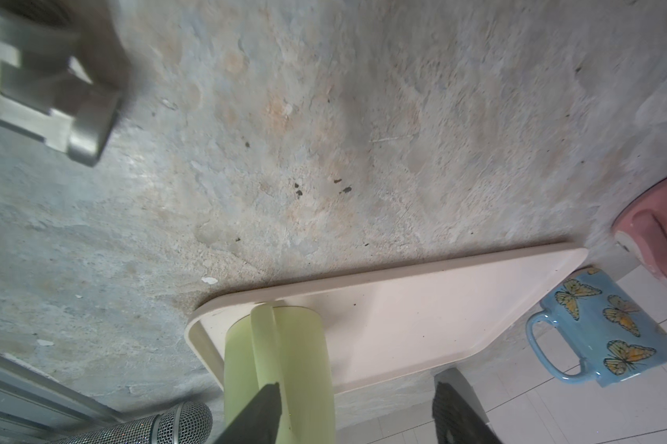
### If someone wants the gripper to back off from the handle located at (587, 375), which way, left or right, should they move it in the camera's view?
left

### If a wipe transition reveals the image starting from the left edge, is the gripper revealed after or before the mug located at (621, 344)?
before

